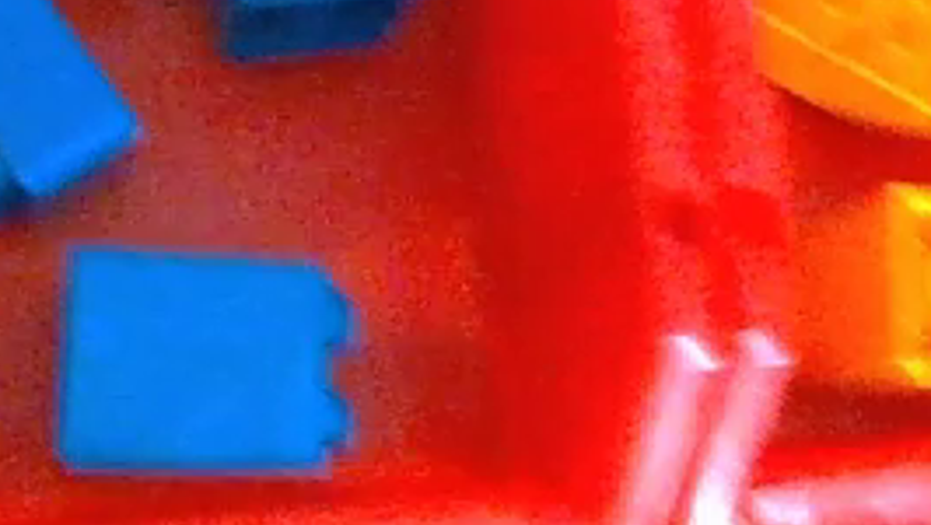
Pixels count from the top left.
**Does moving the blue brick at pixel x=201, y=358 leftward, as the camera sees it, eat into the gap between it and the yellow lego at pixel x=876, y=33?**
No

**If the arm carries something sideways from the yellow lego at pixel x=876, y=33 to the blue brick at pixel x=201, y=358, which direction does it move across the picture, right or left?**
Left

